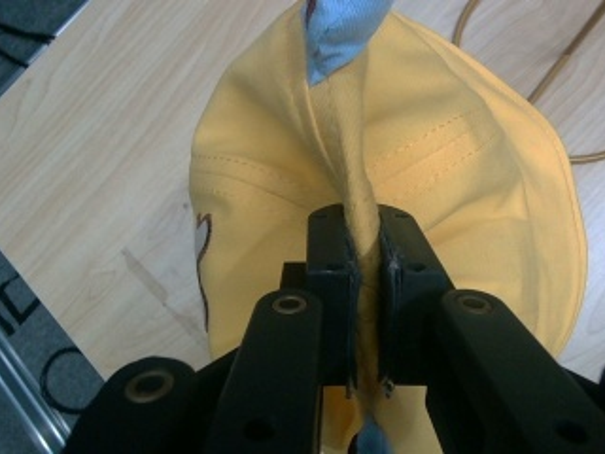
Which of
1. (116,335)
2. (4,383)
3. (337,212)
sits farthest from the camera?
(4,383)

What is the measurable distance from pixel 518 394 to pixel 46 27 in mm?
1411

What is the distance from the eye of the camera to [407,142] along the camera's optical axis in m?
0.14

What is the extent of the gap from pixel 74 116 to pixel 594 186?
417 millimetres

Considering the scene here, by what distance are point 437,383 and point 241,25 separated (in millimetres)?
340

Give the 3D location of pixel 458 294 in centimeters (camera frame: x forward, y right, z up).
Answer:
(7.5, 2.9, -1.2)

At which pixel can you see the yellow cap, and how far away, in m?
(449, 190), 0.134 m

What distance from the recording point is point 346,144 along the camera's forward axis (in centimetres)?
9.8

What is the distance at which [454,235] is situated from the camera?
0.13m

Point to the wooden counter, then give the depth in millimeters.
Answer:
[89,161], 355 millimeters

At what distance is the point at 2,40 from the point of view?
1.16 meters

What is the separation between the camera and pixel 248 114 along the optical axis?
0.14 m

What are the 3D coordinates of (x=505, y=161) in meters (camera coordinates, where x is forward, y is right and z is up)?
(0.148, 0.075, 0.024)

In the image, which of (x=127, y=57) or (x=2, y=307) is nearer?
(x=127, y=57)

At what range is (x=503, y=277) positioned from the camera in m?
0.13

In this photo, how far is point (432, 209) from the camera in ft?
0.43

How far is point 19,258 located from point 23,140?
10.3cm

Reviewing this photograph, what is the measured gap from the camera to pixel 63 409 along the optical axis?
100.1 centimetres

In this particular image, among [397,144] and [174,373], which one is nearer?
[174,373]
